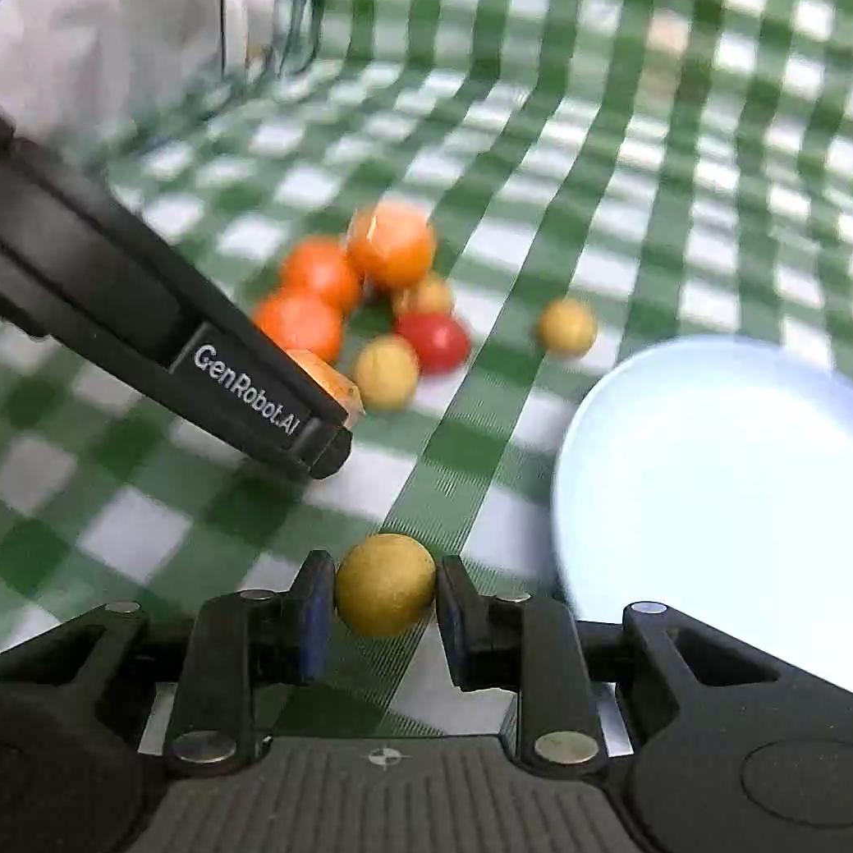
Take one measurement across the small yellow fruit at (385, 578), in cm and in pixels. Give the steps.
Actual size ≈ 2.5 cm
Edges: (385, 533), (385, 638)
Size in pixels = 638 - 533 = 105 px
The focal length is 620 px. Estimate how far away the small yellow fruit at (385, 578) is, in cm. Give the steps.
Distance from the camera = focal length · actual size / size in pixels = 620 · 2.5 / 105 = 14.8 cm
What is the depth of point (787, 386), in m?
0.262
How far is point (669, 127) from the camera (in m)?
0.473
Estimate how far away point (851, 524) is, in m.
0.230
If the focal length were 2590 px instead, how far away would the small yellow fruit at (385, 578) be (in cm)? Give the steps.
Distance from the camera = focal length · actual size / size in pixels = 2590 · 2.5 / 105 = 61.7 cm
